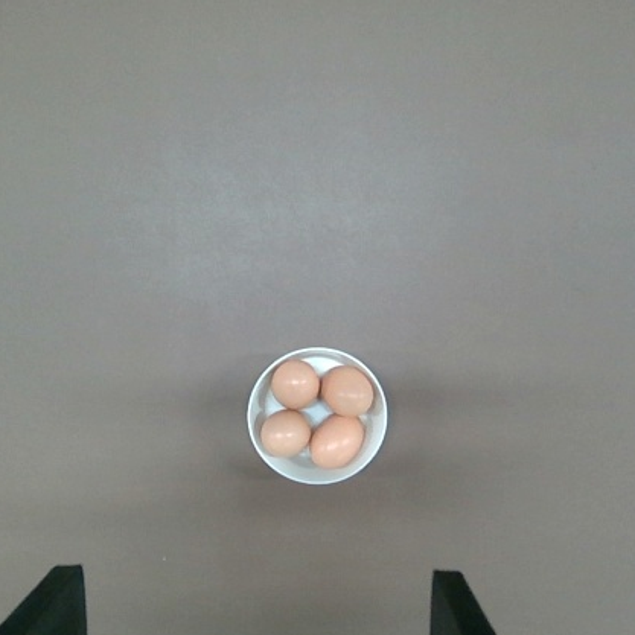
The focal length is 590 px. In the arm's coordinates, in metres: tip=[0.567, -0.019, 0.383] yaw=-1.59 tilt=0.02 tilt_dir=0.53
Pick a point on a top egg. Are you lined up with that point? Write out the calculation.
Top egg: at (293, 379)
Going straight down, the gripper lands at: (289, 398)
Gap right in the picture ≈ 0.004 m
Gap up in the picture ≈ 0.016 m
Picture right, in the arm's axes = (cos(yaw), sin(yaw)) = (cos(-1.59), sin(-1.59)) = (-0.019, -1.000)
Picture up, in the arm's axes = (-sin(yaw), cos(yaw)) = (1.000, -0.019)
Move = gap right * picture right + gap up * picture up = 0.004 * (-0.019, -1.000) + 0.016 * (1.000, -0.019) = (0.016, -0.004) m
Goal = tip + move = (0.567, -0.019) + (0.016, -0.004) = (0.583, -0.023) m
Distance to move = sqrt(0.016^2 + (-0.004)^2) = 0.016 m
Lined up (within 0.02 m)? 0.016 < 0.02, so yes
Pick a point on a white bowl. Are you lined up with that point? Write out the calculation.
White bowl: at (323, 358)
Going straight down, the gripper lands at: (289, 398)
Gap right in the picture ≈ 0.030 m
Gap up in the picture ≈ 0.031 m
Picture right, in the arm's axes = (cos(yaw), sin(yaw)) = (cos(-1.59), sin(-1.59)) = (-0.019, -1.000)
Picture up, in the arm's axes = (-sin(yaw), cos(yaw)) = (1.000, -0.019)
Move = gap right * picture right + gap up * picture up = 0.030 * (-0.019, -1.000) + 0.031 * (1.000, -0.019) = (0.030, -0.031) m
Goal = tip + move = (0.567, -0.019) + (0.030, -0.031) = (0.597, -0.050) m
Distance to move = sqrt(0.030^2 + (-0.031)^2) = 0.043 m
Lined up (within 0.02 m)? 0.043 >= 0.02, so no
